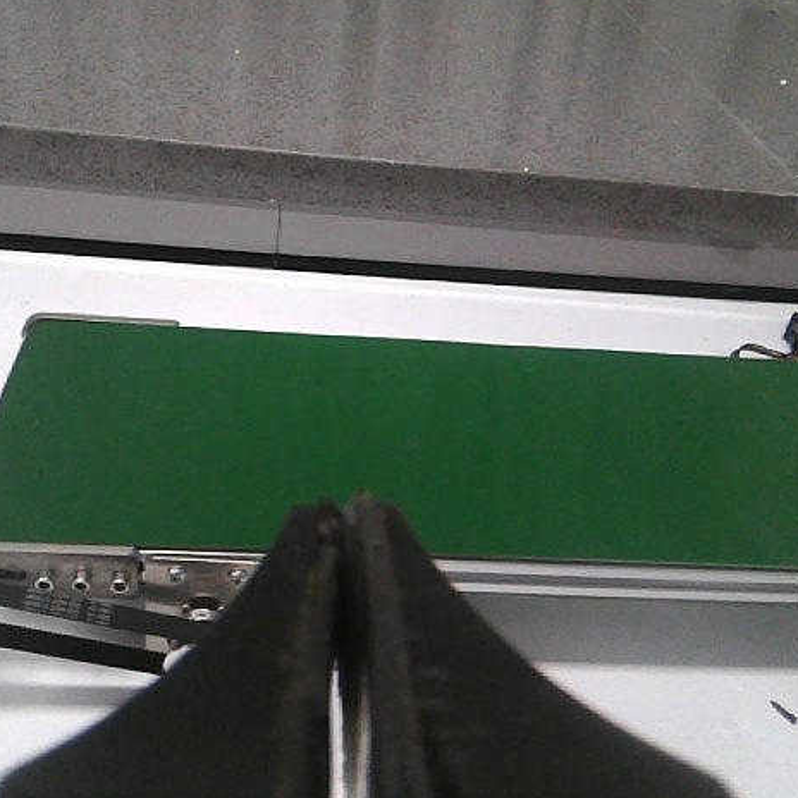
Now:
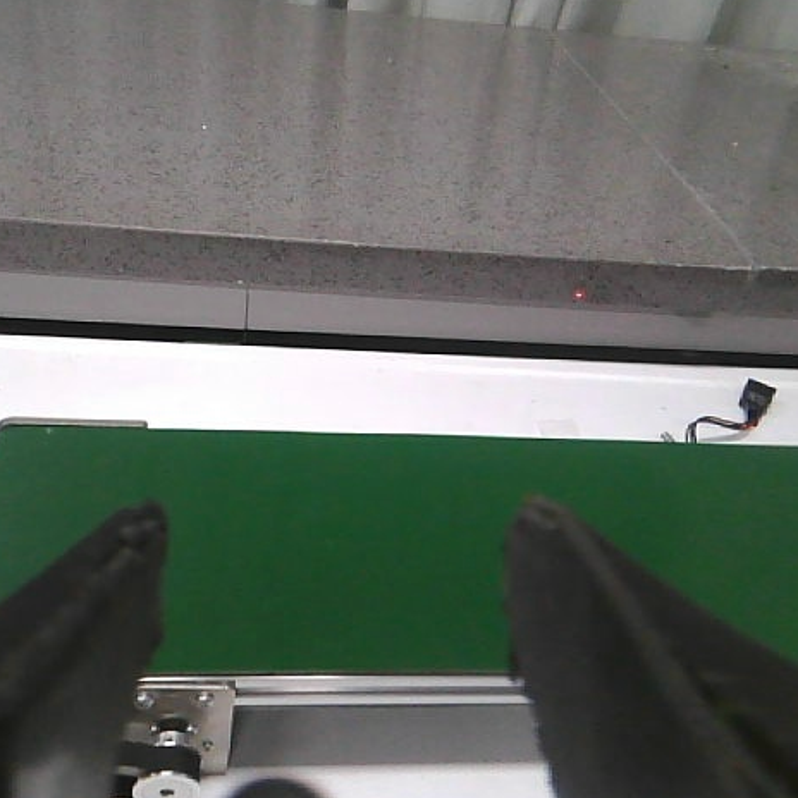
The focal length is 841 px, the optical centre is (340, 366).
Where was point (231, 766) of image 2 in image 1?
hidden
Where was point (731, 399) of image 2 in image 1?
[775, 332]
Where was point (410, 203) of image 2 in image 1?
[447, 126]
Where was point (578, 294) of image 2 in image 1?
[620, 221]
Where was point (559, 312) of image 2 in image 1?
[599, 240]
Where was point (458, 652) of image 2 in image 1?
[497, 542]
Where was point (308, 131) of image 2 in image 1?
[343, 58]
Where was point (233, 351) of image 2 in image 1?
[263, 274]
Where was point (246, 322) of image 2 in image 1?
[277, 245]
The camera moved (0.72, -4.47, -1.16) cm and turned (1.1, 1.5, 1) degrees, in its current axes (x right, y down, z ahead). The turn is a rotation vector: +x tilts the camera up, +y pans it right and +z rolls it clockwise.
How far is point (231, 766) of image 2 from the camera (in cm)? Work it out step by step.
In image 1: hidden, so can't triangulate
Depth ~ 39.1 cm
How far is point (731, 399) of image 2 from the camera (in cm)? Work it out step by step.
In image 1: (775, 332)
Lens distortion: small
With the camera's turn undone = (775, 332) rotated by (-1.1, -1.5, -1) degrees = (747, 341)
Shift in y = 341 - 399 = -58 px
Pixels from centre = 341 - 366 = -25 px
Depth = (focal length * move down - pixels from centre * move ahead) / shift = (841 * (-4.47) - (-25) * (-1.16)) / (-58) = (-3759.27 - 29) / (-58) = -3788.27 / (-58) = 65.3 cm
